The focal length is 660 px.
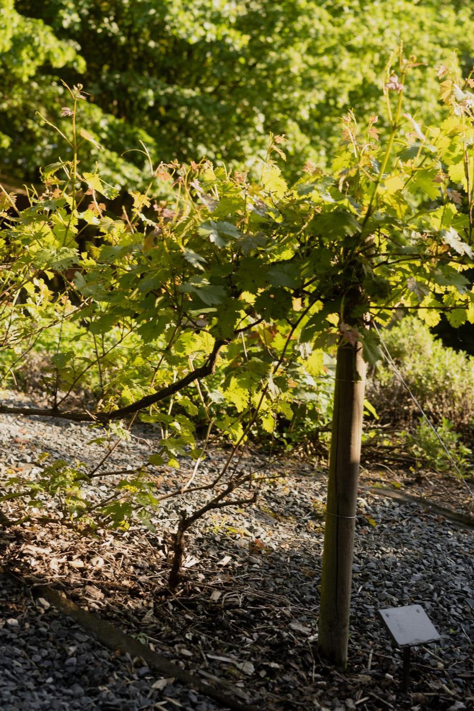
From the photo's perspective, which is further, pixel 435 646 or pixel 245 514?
pixel 245 514

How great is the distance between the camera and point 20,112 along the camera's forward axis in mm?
10906

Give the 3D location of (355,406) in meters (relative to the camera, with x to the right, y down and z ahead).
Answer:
(0.40, 0.17, 2.23)

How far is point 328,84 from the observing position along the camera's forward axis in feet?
37.6

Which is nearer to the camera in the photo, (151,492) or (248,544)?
(151,492)

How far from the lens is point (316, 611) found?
2707 millimetres

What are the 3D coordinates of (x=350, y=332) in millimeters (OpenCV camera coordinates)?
(319, -65, 1855)

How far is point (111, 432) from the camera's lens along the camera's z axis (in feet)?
10.0

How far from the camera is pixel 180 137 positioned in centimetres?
1158

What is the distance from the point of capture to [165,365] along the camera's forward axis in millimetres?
3270

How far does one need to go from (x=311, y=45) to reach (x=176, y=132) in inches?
115

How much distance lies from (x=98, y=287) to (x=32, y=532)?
123 cm

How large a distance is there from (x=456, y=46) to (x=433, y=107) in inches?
103

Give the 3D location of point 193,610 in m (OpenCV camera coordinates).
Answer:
(-0.17, 0.98, 2.55)

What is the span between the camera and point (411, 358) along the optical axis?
7328mm

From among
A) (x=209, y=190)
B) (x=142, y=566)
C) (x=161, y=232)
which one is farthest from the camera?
(x=142, y=566)

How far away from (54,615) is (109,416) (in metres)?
0.73

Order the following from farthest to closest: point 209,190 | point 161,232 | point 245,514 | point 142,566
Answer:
point 245,514 > point 142,566 > point 209,190 > point 161,232

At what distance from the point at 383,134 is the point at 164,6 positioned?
5.26m

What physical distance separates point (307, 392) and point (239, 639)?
0.95 meters

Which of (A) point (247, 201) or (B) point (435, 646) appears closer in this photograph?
(A) point (247, 201)

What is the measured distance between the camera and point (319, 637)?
2342 mm

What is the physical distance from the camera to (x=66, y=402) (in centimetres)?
563
